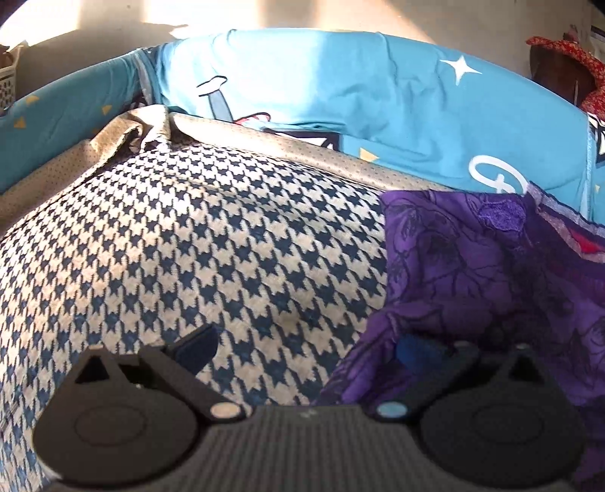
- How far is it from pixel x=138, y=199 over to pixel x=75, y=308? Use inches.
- 5.4 inches
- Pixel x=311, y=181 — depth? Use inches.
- 11.2 inches
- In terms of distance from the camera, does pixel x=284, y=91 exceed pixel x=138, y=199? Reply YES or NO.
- YES
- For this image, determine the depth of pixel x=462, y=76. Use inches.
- 8.9 inches
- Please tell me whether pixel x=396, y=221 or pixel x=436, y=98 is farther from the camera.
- pixel x=436, y=98
